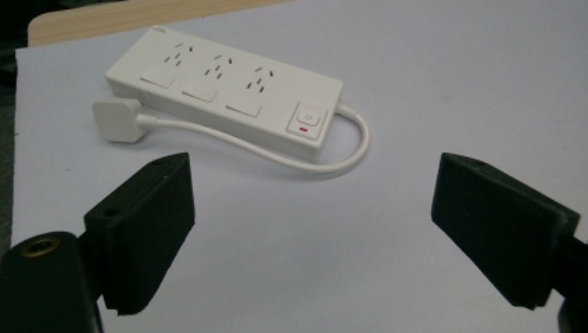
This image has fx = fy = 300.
[request] Q: distance between the power strip at (226,86) and the plug at (117,120)? I need it in millimeters. Just the number.
[reply] 98
[request] How wide do my fingers need to spread to hold the plug at (117,120)? I need it in millimeters. Just the number.
[reply] 36
